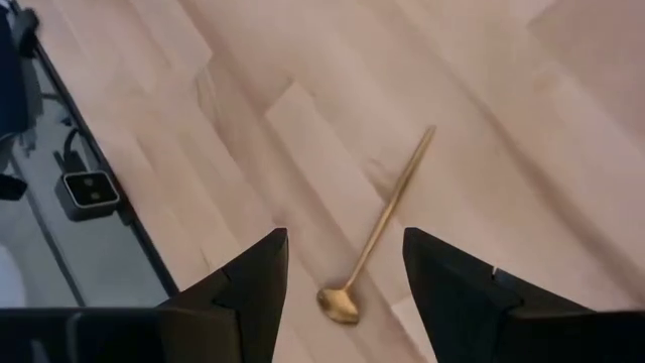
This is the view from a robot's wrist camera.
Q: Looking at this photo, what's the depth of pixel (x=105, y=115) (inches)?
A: approximately 14.8 inches
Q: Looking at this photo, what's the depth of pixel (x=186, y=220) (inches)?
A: approximately 13.2 inches
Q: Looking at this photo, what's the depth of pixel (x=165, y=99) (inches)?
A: approximately 13.1 inches
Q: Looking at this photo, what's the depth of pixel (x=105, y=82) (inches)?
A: approximately 14.6 inches
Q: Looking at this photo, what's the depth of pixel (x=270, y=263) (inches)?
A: approximately 3.0 inches
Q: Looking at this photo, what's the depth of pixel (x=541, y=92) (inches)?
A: approximately 7.9 inches
